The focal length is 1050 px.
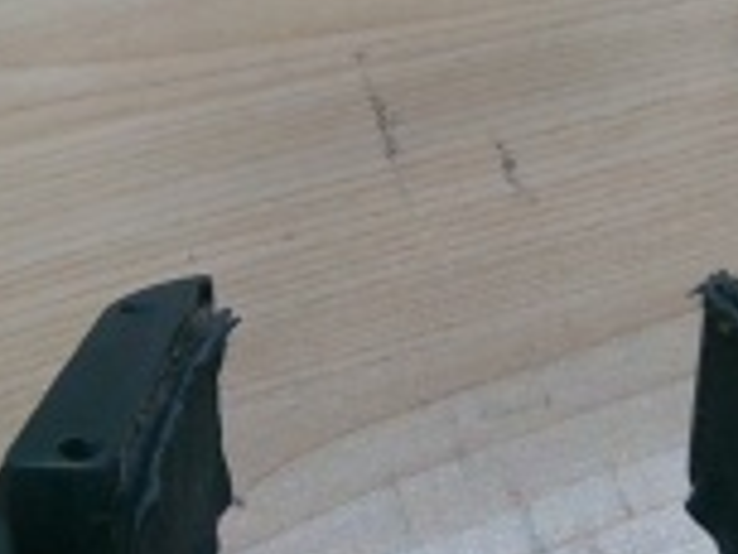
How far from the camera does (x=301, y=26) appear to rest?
0.230 meters

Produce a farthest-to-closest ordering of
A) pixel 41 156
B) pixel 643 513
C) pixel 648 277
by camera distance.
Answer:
pixel 41 156
pixel 648 277
pixel 643 513

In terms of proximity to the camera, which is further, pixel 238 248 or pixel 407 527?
pixel 238 248

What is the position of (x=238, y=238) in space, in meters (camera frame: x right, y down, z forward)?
(-0.025, -0.007, 0.204)

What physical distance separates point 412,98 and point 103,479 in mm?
158

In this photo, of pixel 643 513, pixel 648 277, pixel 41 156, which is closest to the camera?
pixel 643 513

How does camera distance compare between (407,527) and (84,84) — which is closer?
(407,527)

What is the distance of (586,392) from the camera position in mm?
182

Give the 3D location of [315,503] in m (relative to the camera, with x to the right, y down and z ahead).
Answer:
(-0.009, 0.038, 0.177)

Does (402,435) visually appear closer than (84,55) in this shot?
Yes

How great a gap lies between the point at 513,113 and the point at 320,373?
68 mm

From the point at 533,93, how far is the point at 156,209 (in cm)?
8.0

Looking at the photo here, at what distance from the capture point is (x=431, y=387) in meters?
0.185

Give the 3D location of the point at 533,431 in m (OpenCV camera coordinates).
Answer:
(0.028, 0.026, 0.180)

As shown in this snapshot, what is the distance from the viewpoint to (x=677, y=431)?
6.99 inches

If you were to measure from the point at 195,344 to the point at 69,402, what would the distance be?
0.015 metres

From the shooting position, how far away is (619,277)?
0.193 meters

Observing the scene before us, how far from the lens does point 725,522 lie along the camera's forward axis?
0.327 feet

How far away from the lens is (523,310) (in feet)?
0.628

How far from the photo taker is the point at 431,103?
0.711ft

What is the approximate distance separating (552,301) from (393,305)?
29mm

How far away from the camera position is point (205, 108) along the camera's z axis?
221 mm
